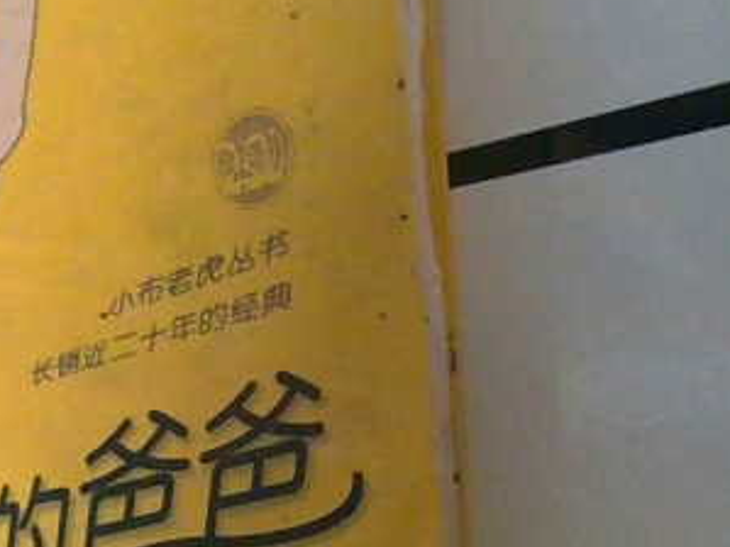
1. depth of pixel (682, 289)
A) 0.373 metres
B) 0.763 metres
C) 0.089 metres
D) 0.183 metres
C)
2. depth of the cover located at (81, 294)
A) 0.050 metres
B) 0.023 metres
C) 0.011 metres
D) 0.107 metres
D)
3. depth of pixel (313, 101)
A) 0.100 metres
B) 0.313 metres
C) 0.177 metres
A)
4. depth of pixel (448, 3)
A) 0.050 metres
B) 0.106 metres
B)
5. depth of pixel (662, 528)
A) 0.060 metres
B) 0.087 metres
B)
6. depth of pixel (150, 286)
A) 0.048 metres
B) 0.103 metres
B)
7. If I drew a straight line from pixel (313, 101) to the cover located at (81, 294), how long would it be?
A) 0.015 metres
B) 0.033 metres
B)
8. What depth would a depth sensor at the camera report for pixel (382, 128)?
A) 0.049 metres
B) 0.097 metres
B)
